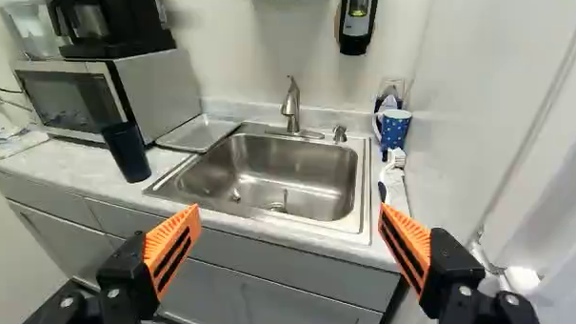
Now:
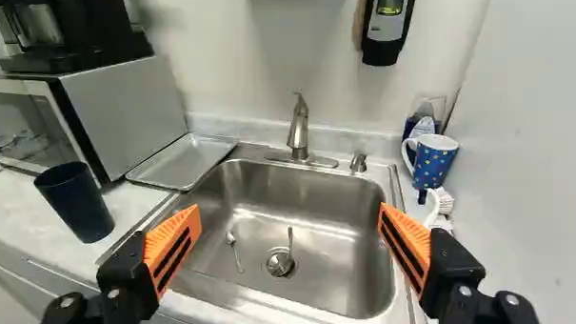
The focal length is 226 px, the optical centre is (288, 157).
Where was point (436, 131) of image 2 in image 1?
[398, 107]
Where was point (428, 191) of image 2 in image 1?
[389, 150]
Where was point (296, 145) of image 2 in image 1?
[289, 112]
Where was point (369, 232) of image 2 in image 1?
[348, 190]
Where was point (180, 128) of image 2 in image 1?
[195, 109]
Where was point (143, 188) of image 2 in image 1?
[168, 151]
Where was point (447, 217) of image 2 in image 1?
[402, 169]
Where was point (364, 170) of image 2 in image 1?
[344, 140]
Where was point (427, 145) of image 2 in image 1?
[388, 116]
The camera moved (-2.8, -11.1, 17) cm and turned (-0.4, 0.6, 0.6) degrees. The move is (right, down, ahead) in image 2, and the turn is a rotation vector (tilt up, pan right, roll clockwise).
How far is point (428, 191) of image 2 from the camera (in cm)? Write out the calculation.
In image 1: (389, 150)
Lens distortion: small
Without the rotation = (389, 150) rotated by (0.4, -0.6, -0.6) degrees = (386, 147)
Disparity in y = 147 - 191 = -44 px
Pixels from centre = 147 - 157 = -10 px
Depth = (focal length * move down - pixels from centre * move ahead) / disparity = (226 * (-11.1) - (-10) * 17) / (-44) = (-2508.6 - (-170)) / (-44) = -2338.6 / (-44) = 53.1 cm
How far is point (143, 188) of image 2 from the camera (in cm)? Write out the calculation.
In image 1: (168, 151)
Lens distortion: small
Without the rotation = (168, 151) rotated by (0.4, -0.6, -0.6) degrees = (165, 151)
Disparity in y = 151 - 188 = -37 px
Pixels from centre = 151 - 157 = -6 px
Depth = (focal length * move down - pixels from centre * move ahead) / disparity = (226 * (-11.1) - (-6) * 17) / (-37) = (-2508.6 - (-102)) / (-37) = -2406.6 / (-37) = 65.0 cm
